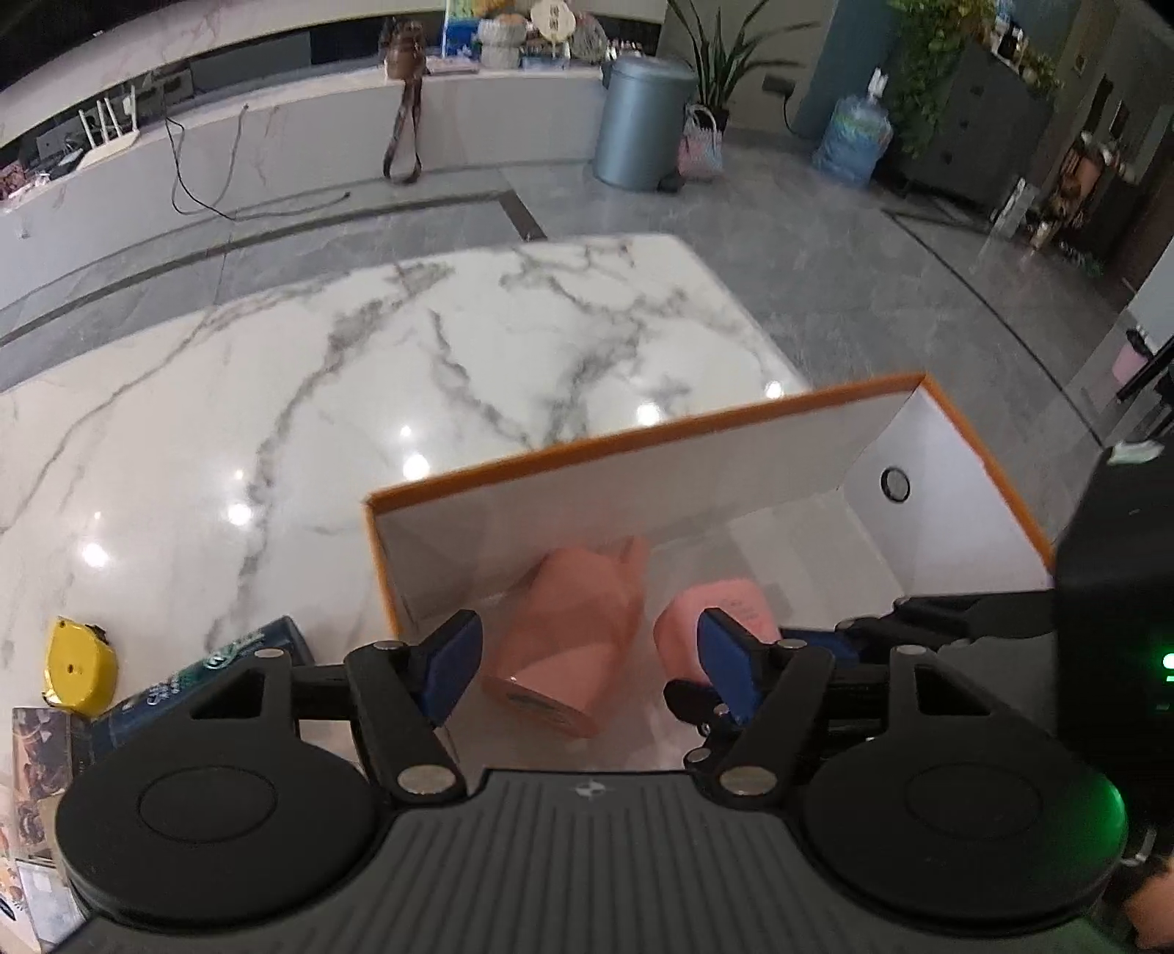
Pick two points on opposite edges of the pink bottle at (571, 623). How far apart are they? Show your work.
True size: about 4.8 cm
Opposite edges: (521, 605), (630, 645)
Apparent size = sqrt((630 - 521)^2 + (645 - 605)^2) = 116 px
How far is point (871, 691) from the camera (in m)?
0.079
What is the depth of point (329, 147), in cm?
113.0
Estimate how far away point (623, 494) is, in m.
0.226
